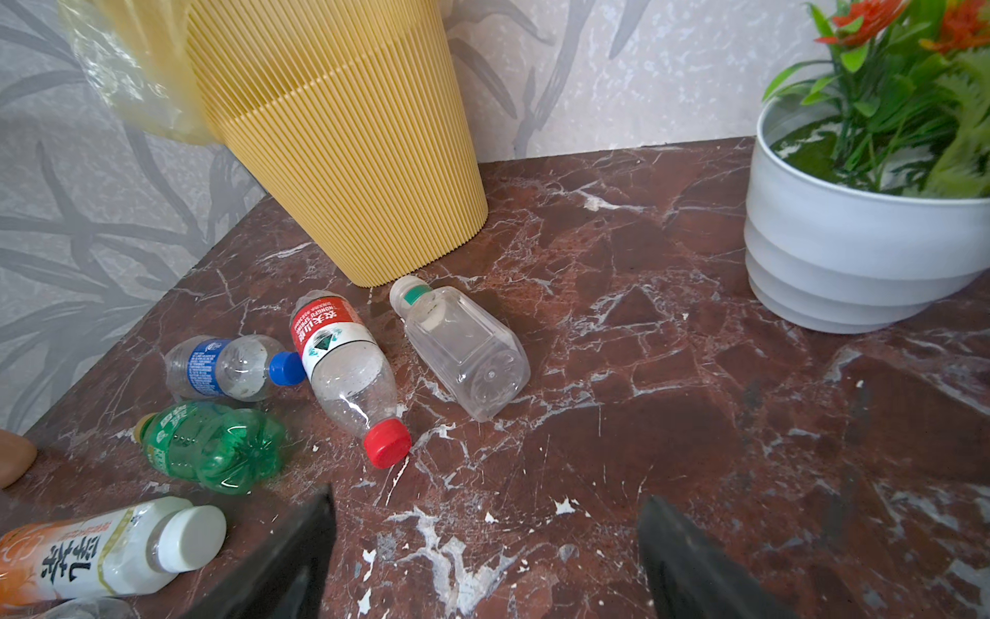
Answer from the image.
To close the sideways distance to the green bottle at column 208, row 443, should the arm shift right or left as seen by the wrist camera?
left
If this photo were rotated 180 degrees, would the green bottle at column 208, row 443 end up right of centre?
yes
